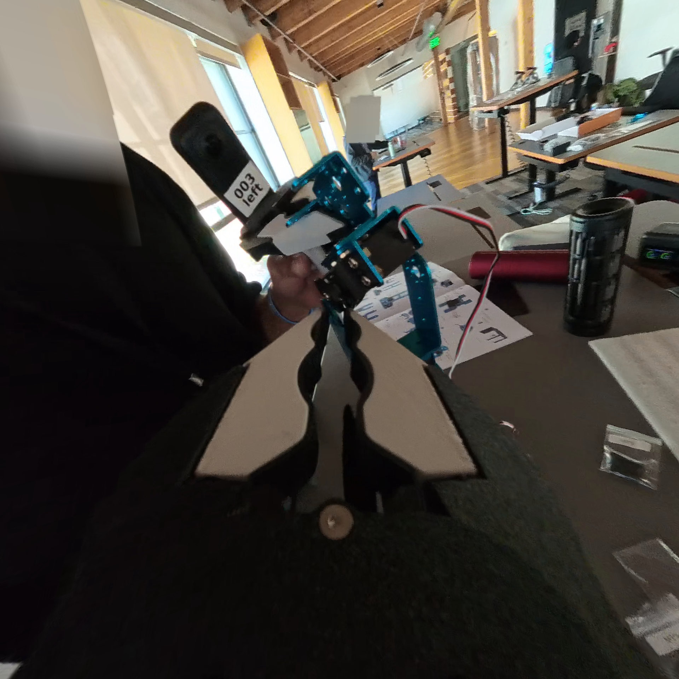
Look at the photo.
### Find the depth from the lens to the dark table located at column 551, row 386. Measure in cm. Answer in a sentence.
The camera depth at the dark table located at column 551, row 386 is 38.4 centimetres.

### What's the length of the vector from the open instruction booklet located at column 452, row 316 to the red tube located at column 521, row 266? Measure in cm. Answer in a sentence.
The actual distance between the open instruction booklet located at column 452, row 316 and the red tube located at column 521, row 266 is close to 15.6 centimetres.

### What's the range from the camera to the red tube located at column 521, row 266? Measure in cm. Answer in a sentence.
The red tube located at column 521, row 266 appears at a camera distance of 54.5 centimetres.

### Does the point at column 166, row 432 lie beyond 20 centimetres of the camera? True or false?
false

